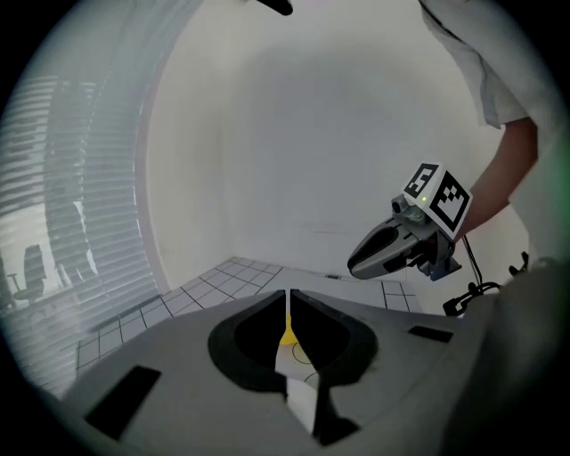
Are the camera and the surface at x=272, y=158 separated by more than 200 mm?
yes

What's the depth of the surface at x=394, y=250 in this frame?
13.0 cm

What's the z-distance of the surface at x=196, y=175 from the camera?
37.9 cm

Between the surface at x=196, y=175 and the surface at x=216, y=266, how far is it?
33.1 cm

